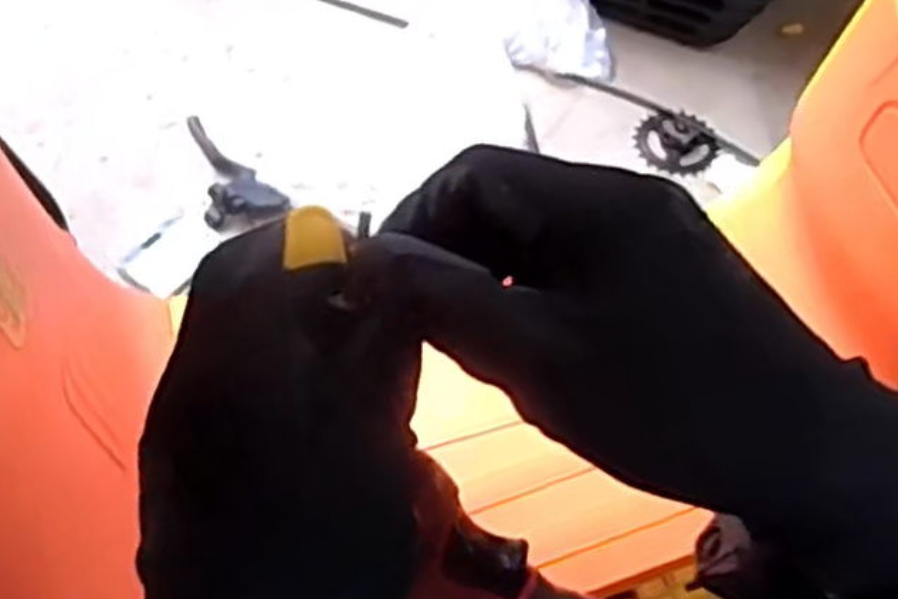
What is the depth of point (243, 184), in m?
0.98
